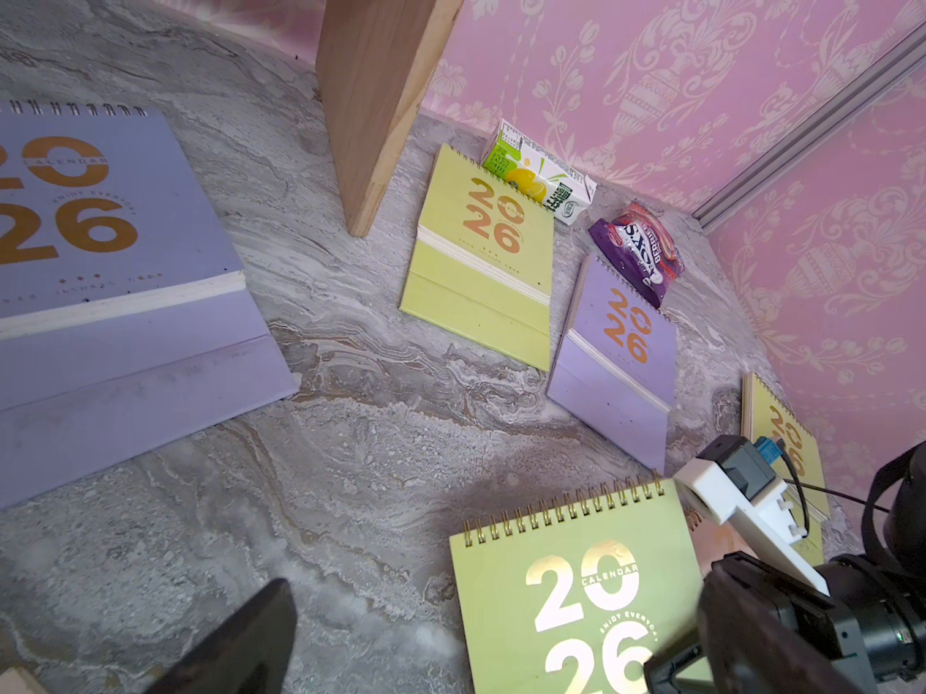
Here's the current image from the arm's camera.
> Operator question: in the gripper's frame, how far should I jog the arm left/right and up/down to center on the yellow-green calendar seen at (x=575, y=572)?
right: 1.8 inches, then down: 5.4 inches
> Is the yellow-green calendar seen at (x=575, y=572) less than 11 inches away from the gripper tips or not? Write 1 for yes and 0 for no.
1
